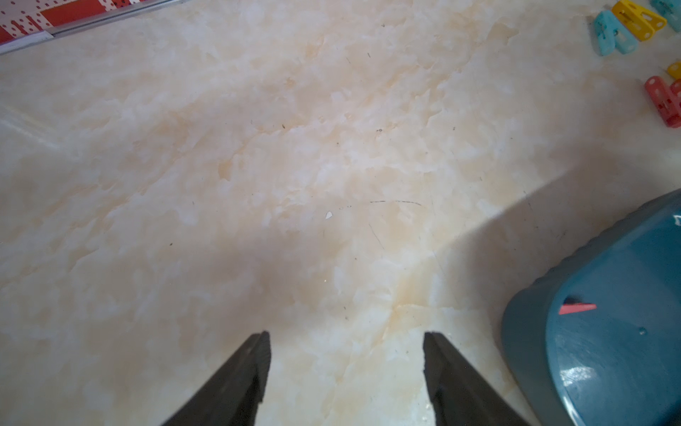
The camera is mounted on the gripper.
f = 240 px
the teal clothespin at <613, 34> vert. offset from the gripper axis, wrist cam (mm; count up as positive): 133
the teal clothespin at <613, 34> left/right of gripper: right
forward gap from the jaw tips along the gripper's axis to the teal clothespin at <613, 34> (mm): 266
